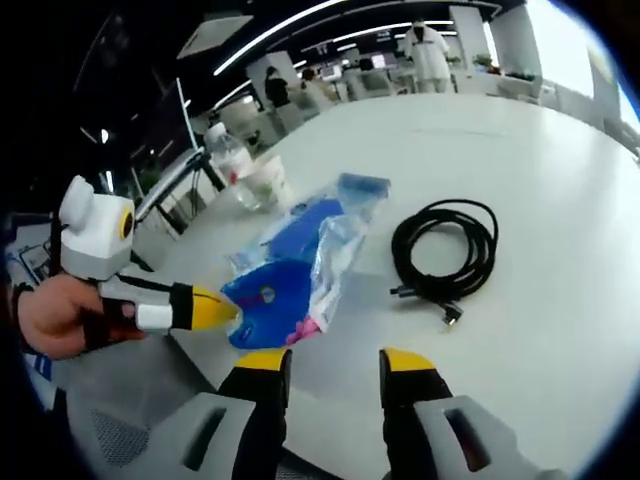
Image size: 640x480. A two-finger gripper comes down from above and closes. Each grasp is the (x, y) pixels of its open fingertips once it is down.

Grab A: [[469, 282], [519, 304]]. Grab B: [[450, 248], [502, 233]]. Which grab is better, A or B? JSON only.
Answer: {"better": "B", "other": "finger_hits_object"}

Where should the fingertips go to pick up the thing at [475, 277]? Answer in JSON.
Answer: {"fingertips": [[454, 250], [503, 269]]}

